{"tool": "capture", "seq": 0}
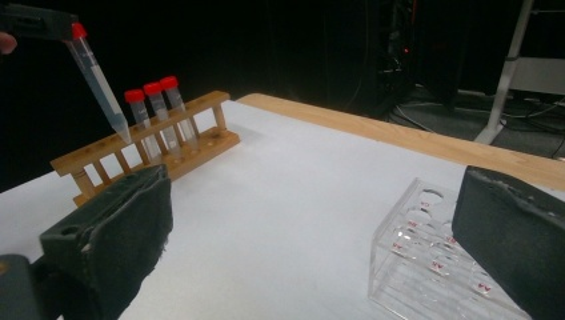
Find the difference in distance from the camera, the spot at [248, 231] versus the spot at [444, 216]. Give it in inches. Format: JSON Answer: {"answer_in": 4.3}
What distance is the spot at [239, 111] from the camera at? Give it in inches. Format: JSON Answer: {"answer_in": 23.7}
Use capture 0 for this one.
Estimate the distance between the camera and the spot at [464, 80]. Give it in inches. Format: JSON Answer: {"answer_in": 72.7}
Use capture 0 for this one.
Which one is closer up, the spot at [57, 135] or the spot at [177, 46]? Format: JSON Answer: {"answer": "spot at [57, 135]"}
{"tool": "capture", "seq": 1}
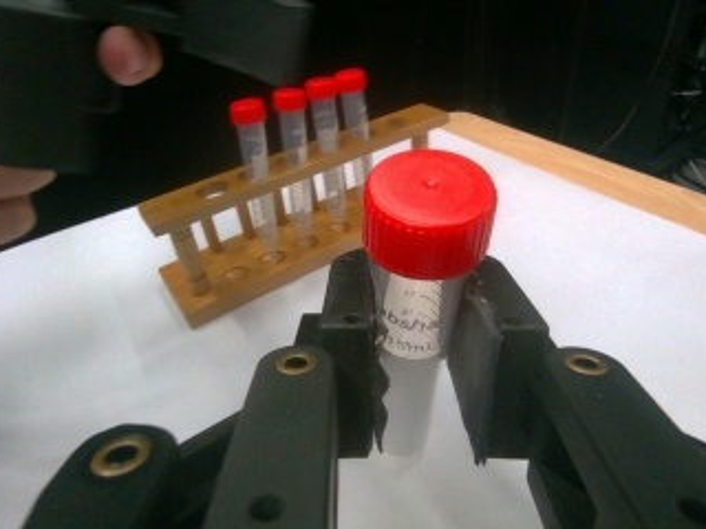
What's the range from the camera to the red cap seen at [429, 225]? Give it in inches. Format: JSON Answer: {"answer_in": 2.8}
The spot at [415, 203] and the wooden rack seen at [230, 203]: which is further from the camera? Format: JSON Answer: {"answer": "wooden rack seen at [230, 203]"}
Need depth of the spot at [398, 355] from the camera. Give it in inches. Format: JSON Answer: {"answer_in": 3.6}
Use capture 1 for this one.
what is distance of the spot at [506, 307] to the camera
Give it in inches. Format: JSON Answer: {"answer_in": 3.1}
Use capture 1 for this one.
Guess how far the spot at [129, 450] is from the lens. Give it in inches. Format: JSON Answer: {"answer_in": 2.2}
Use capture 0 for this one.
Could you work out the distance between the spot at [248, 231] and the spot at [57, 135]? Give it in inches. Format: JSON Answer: {"answer_in": 37.7}
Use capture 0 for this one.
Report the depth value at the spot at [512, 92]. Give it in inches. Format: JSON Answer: {"answer_in": 69.1}
